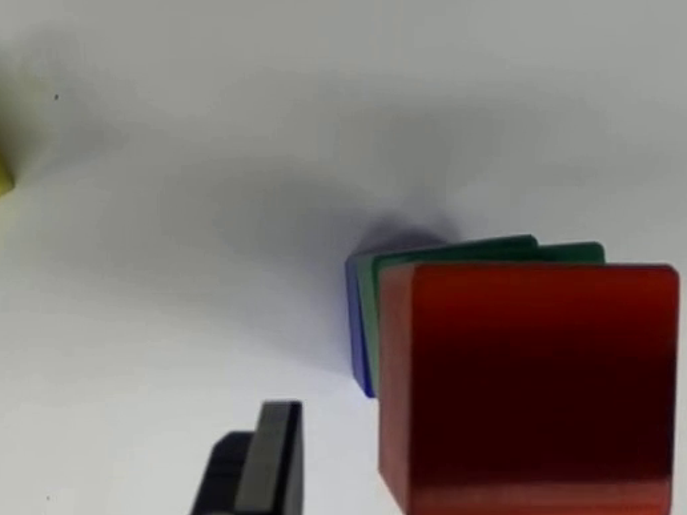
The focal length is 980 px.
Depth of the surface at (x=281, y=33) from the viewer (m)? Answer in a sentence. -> The distance between the lens and the surface at (x=281, y=33) is 0.373 m.
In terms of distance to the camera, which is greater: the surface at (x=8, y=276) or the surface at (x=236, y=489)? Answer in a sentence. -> Between the surface at (x=8, y=276) and the surface at (x=236, y=489), the more distant from the lens is the surface at (x=8, y=276).
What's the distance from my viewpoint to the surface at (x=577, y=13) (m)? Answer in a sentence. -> From the lens, the surface at (x=577, y=13) is about 0.380 m away.
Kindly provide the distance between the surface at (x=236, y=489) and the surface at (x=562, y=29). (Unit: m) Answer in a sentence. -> Measured in 3D, the distance from the surface at (x=236, y=489) to the surface at (x=562, y=29) is 0.292 m.
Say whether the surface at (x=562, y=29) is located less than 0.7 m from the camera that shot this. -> Yep.
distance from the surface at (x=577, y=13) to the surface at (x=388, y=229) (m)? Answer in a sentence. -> Measured point to point, the surface at (x=577, y=13) and the surface at (x=388, y=229) are 0.111 m apart.
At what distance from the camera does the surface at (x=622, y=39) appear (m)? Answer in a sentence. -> The scene depth at the surface at (x=622, y=39) is 0.382 m.
